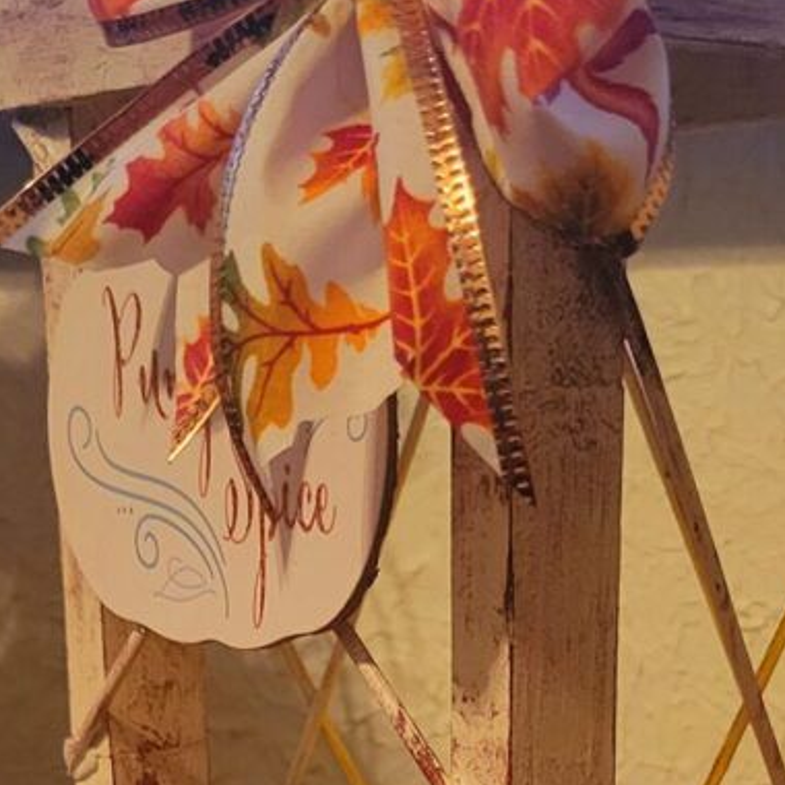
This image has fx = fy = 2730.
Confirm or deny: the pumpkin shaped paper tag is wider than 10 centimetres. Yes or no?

No.

